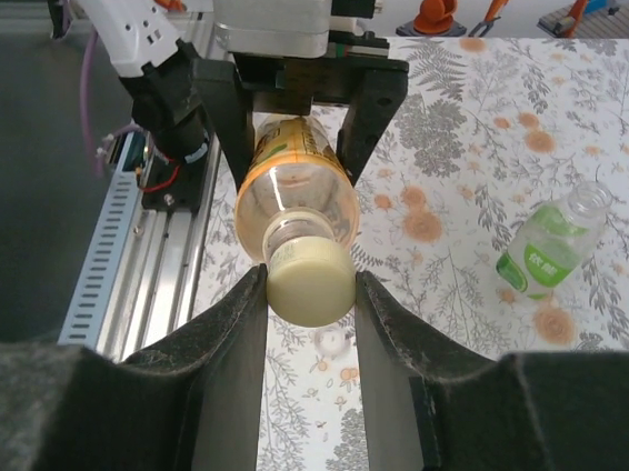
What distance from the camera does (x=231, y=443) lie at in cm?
8.4

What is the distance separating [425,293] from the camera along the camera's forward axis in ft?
1.551

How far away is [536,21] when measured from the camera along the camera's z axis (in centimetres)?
75.1

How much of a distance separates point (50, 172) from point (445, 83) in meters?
0.565

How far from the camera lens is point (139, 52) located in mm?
419

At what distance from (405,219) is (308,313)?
39.6cm

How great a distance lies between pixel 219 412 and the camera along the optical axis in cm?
7.4

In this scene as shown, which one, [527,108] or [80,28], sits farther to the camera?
[80,28]

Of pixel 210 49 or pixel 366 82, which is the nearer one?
pixel 366 82

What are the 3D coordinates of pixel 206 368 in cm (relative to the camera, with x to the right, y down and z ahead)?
(-1.7, 2.1, 6.9)

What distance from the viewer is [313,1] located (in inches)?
5.76

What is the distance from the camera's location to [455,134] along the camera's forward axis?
59.2cm

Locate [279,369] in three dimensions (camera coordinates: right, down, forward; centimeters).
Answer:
(-3.4, 13.2, 43.4)

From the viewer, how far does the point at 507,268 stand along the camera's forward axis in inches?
17.29

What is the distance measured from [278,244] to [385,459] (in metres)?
0.088

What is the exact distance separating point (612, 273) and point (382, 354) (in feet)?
1.658

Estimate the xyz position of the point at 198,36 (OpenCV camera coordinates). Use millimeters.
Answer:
(-192, -331, 713)

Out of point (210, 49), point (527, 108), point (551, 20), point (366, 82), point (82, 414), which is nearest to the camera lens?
point (82, 414)

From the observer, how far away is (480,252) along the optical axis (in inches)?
19.59

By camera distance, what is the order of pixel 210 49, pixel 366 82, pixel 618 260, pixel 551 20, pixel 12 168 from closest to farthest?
1. pixel 366 82
2. pixel 618 260
3. pixel 12 168
4. pixel 210 49
5. pixel 551 20

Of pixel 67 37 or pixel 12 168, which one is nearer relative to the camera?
pixel 12 168

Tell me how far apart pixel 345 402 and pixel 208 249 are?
226 mm

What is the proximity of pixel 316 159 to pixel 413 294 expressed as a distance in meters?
0.308
